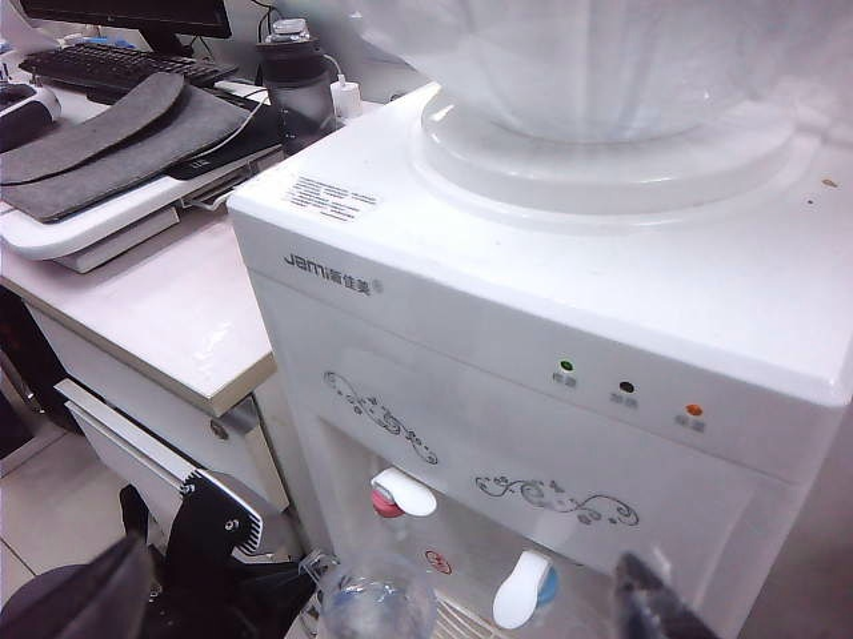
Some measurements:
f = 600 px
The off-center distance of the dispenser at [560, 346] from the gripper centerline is 2.2 inches right.
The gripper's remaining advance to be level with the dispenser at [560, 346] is 5.3 inches.
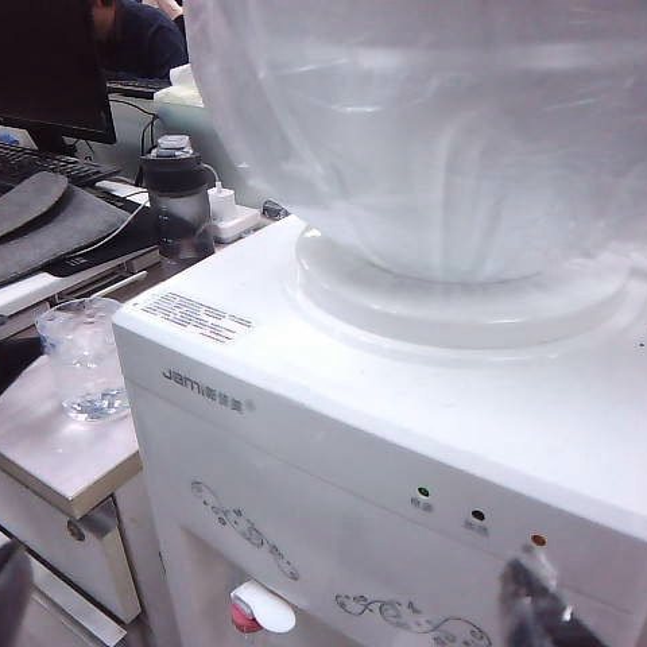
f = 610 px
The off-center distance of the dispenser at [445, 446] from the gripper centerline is 2.3 inches right.
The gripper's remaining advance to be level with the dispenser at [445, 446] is 5.0 inches.
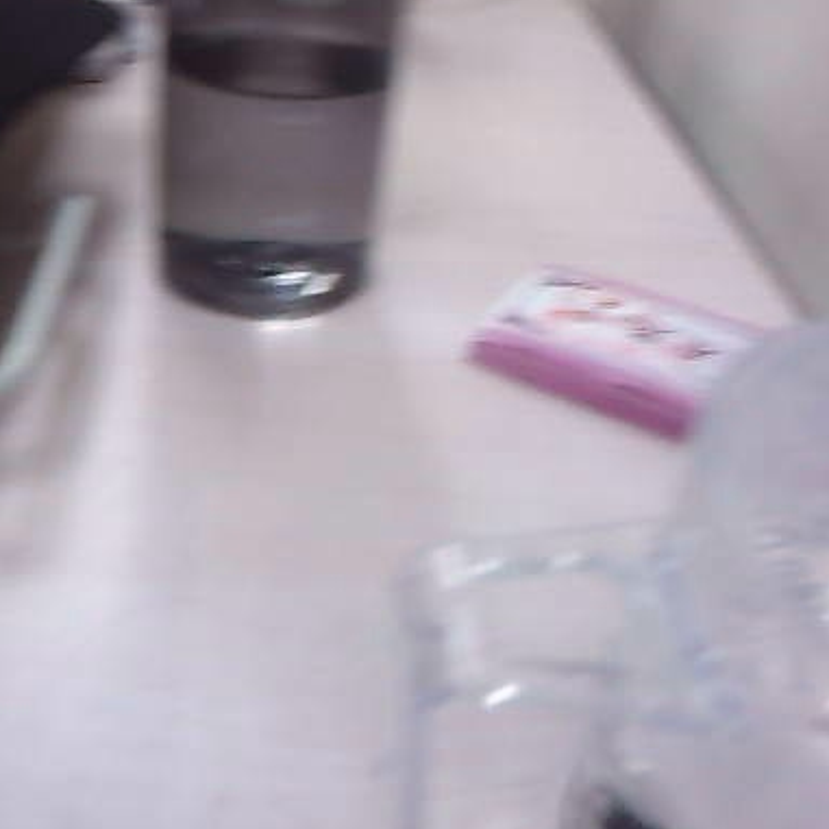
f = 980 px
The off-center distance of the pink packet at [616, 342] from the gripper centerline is 3.8 inches right.
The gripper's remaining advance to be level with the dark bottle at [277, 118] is 7.9 inches.
